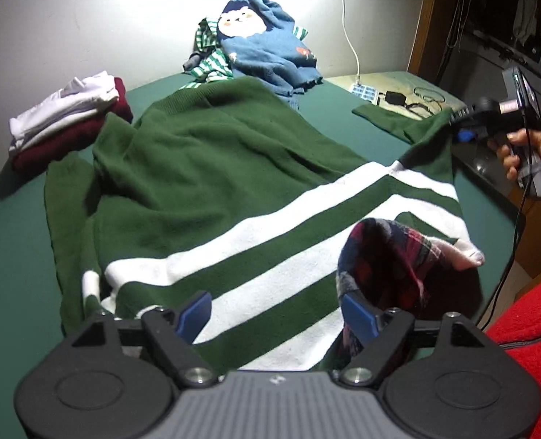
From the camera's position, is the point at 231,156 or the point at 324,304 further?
the point at 231,156

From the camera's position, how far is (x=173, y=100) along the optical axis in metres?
0.436

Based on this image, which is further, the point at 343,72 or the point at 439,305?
the point at 343,72

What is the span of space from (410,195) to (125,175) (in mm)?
343

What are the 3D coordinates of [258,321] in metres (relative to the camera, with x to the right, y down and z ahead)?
(-0.010, 0.079, 0.201)

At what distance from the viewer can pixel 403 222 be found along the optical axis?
0.876 feet

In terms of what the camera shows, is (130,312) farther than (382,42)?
No

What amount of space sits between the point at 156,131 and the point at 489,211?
19.69 inches

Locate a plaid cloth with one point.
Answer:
[388, 265]

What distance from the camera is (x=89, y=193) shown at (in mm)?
313

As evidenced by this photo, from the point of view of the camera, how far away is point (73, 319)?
189 millimetres

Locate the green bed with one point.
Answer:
(20, 280)

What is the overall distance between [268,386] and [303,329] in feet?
0.495

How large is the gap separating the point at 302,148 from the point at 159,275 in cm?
24.2

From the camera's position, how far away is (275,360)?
0.181m

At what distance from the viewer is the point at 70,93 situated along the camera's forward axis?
1.283 feet

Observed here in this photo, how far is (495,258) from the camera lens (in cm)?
24.9

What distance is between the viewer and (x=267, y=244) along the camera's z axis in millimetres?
251

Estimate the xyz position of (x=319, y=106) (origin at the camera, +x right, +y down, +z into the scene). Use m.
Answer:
(0.089, -0.213, 0.473)
